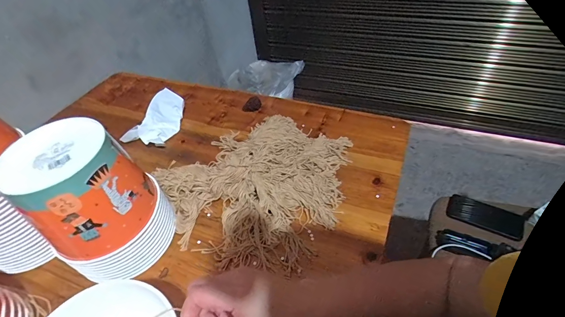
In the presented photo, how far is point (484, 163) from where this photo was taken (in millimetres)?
1441

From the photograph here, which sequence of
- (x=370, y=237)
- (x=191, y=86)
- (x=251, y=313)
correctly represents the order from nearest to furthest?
(x=251, y=313) < (x=370, y=237) < (x=191, y=86)

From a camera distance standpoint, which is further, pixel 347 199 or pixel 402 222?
pixel 402 222

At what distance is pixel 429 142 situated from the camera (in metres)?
1.55

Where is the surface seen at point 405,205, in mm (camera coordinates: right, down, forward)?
(535, 206, 1320)

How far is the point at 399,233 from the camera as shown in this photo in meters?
1.18

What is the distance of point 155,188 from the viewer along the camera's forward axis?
0.49 m

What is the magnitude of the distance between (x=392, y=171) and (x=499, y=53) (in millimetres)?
255

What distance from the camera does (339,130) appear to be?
0.66 meters

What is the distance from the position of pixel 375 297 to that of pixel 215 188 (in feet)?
1.01

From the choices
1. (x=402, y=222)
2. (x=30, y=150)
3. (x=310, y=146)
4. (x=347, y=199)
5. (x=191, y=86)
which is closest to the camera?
(x=30, y=150)

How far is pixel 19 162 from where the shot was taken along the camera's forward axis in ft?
1.25

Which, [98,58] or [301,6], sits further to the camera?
[301,6]

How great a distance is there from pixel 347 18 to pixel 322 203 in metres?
1.21

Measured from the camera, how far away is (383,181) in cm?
55.2

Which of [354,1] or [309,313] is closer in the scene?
[309,313]

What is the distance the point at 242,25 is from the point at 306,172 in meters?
1.29

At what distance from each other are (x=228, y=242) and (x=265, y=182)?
0.385ft

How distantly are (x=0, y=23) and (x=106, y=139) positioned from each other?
0.55 metres

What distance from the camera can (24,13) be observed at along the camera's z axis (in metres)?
0.70

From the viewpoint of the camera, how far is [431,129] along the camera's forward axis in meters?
1.59

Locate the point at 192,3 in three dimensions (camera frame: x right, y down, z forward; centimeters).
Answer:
(-35.7, -61.4, 120.1)

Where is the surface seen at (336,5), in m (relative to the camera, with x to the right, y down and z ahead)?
(0.252, -0.713, 1.414)
